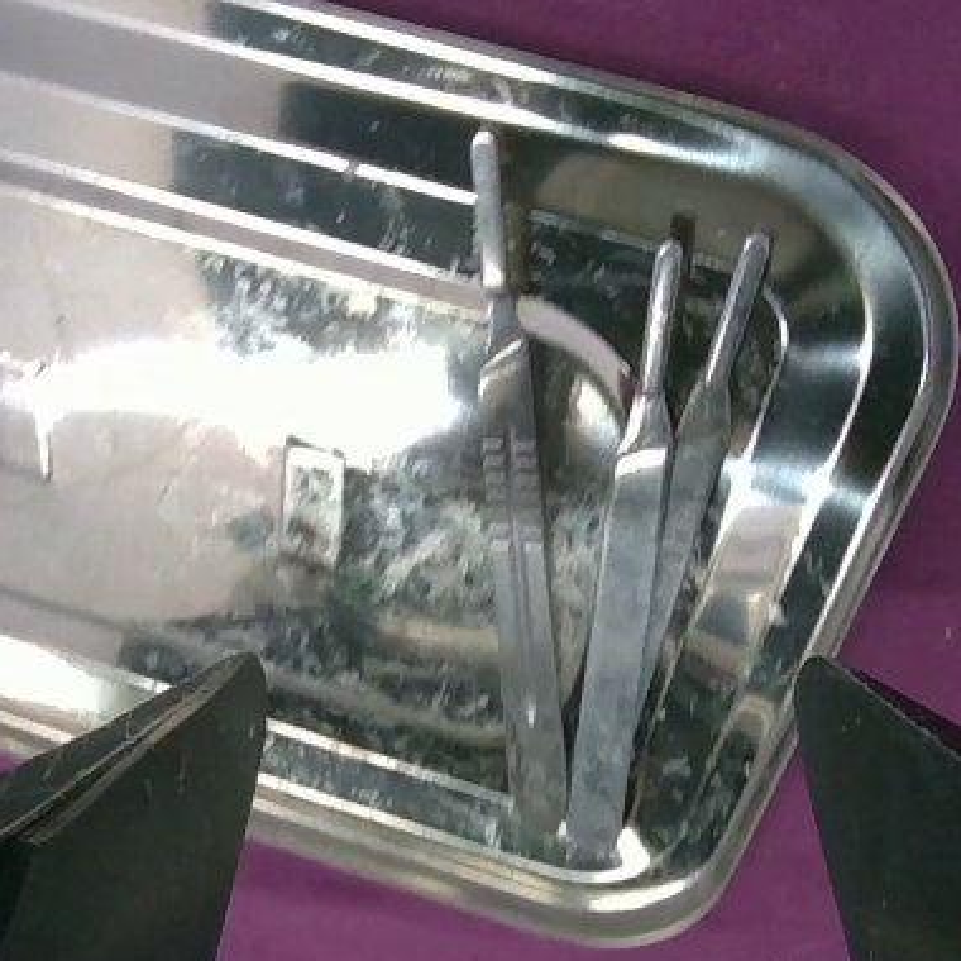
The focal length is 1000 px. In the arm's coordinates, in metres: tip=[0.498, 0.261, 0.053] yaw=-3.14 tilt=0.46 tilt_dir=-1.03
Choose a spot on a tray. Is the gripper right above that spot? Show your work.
Tray: pixel (99, 304)
Spot straight below the gripper: (573, 586)
Offset right in the image ~ -0.083 m
Offset up in the image ~ 0.045 m
Image right, in the arm's axes = (cos(yaw), sin(yaw)) = (cos(-3.14), sin(-3.14)) = (-1.000, -0.002)
Image up, in the arm's axes = (-sin(yaw), cos(yaw)) = (0.002, -1.000)
Move = offset right * image right + offset up * image up = -0.083 * (-1.000, -0.002) + 0.045 * (0.002, -1.000) = (0.083, -0.045) m
Target = tip + move = (0.498, 0.261) + (0.083, -0.045) = (0.581, 0.216) m
Distance to move = sqrt(0.083**2 + (-0.045)**2) = 0.094 m
Lined up (within 0.02 m)? 0.094 >= 0.02, so no
